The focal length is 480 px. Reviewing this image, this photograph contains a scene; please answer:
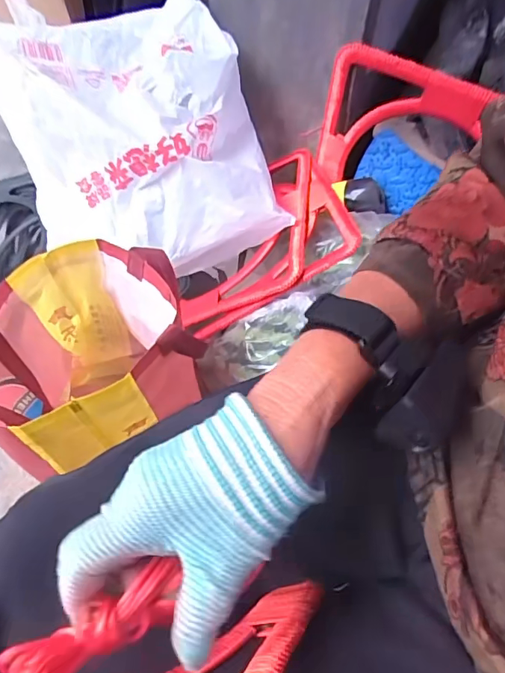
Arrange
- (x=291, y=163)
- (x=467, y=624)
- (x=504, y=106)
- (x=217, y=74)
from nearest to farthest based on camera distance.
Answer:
(x=467, y=624)
(x=504, y=106)
(x=217, y=74)
(x=291, y=163)

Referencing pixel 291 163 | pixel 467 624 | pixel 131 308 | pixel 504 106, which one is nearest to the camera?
pixel 467 624

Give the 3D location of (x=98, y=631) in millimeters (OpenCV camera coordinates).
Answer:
(-70, 135, 206)

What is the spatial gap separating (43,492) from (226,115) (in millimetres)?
600

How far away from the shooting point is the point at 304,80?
29.98 inches

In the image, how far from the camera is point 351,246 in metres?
0.635

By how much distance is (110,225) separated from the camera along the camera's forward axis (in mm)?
715

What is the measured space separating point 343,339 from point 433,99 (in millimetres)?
518

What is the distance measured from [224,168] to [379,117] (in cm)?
23.3

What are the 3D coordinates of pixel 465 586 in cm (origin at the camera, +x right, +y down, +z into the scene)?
(11.8, 13.8, 24.6)

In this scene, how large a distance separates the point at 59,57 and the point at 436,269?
63.8 centimetres

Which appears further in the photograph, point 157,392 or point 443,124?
point 443,124

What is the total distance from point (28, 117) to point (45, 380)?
34.1cm

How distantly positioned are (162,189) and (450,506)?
0.538 meters

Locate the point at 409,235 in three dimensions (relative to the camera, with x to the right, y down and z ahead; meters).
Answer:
(0.093, -0.058, 0.292)

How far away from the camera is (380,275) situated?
11.04 inches

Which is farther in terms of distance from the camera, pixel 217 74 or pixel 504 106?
pixel 217 74

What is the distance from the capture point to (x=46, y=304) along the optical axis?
0.638 m

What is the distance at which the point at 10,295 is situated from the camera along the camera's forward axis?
0.570m

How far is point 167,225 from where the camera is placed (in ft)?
2.230

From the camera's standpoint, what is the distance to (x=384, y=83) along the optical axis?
71.1 centimetres

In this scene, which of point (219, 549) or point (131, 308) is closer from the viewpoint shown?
point (219, 549)

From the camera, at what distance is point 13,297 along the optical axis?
1.879 ft
